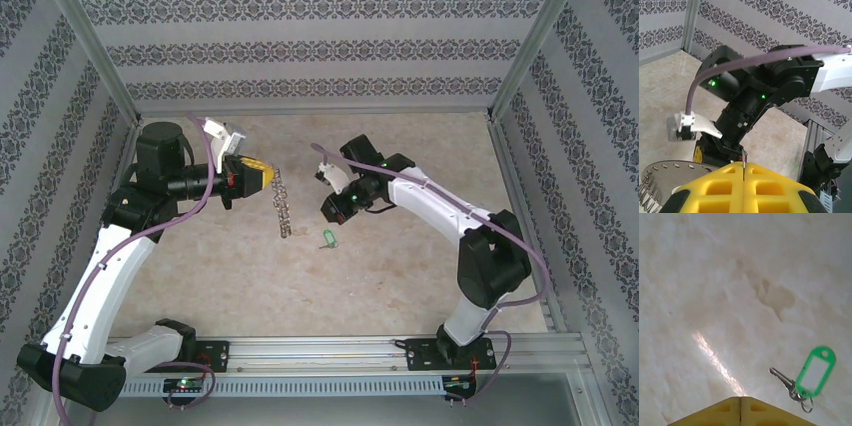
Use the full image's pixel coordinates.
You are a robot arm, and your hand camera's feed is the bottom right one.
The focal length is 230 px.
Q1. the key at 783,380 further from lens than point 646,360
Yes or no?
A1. No.

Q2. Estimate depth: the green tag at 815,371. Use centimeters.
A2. 20.5 cm.

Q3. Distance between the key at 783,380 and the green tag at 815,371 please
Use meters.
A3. 0.031 m.

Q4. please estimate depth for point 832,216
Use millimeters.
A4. 205 mm.

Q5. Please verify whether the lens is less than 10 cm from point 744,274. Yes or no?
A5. No.

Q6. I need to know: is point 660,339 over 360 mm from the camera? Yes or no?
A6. No.

